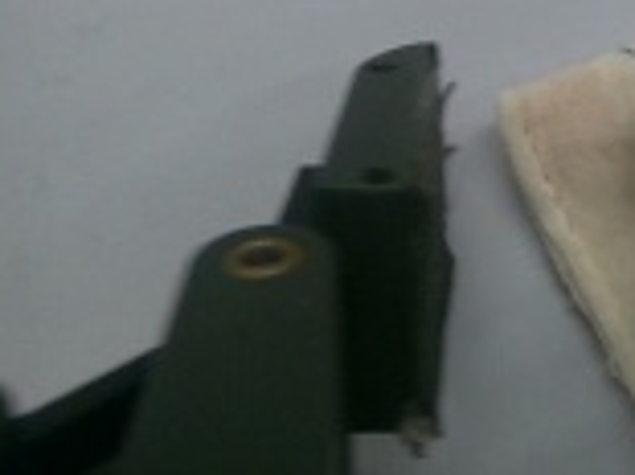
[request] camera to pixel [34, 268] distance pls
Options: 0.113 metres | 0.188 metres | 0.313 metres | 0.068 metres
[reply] 0.113 metres
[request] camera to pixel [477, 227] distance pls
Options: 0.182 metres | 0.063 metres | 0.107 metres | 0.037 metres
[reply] 0.107 metres
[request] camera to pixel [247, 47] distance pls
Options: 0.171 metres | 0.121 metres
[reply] 0.121 metres
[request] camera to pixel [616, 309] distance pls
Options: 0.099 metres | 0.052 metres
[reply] 0.099 metres
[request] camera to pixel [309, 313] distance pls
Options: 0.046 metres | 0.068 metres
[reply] 0.068 metres
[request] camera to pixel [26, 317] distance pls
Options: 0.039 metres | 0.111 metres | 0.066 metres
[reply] 0.111 metres
